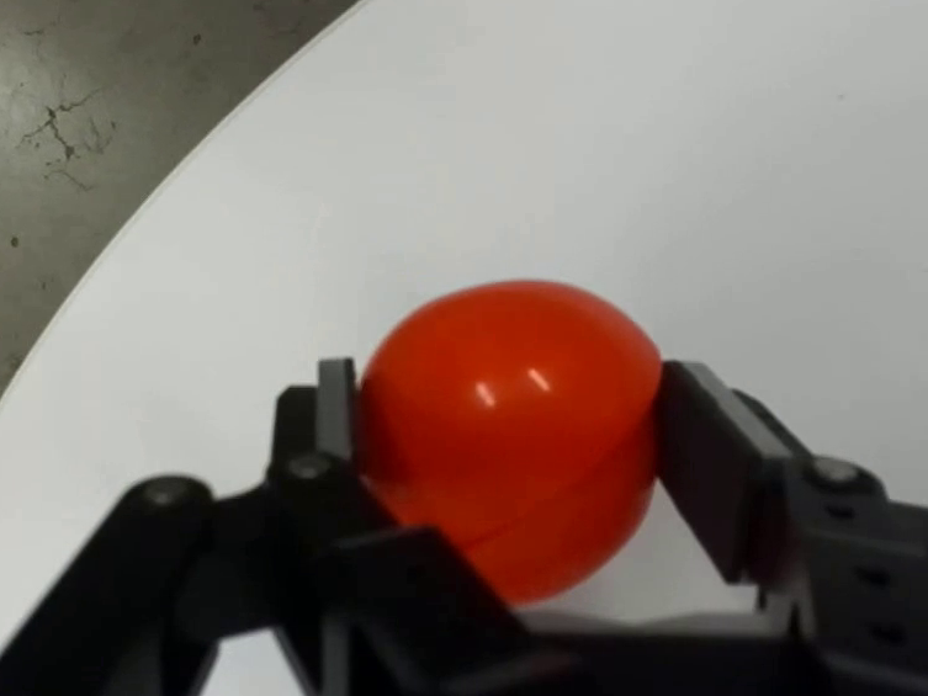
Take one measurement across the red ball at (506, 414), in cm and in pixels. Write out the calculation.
Actual size ≈ 5.5 cm
Edges: (393, 329), (643, 516)
Apparent size = √((643 − 393)² + (516 − 329)²) = 312 px
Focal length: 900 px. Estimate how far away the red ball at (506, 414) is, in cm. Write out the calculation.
Depth = focal length × actual size ÷ apparent size = 900 × 5.5 ÷ 312 = 15.9 cm
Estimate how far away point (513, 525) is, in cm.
15.0
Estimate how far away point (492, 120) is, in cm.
23.2
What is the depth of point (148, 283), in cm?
27.3
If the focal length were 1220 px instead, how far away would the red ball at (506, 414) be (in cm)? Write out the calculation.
Depth = focal length × actual size ÷ apparent size = 1220 × 5.5 ÷ 312 = 21.5 cm
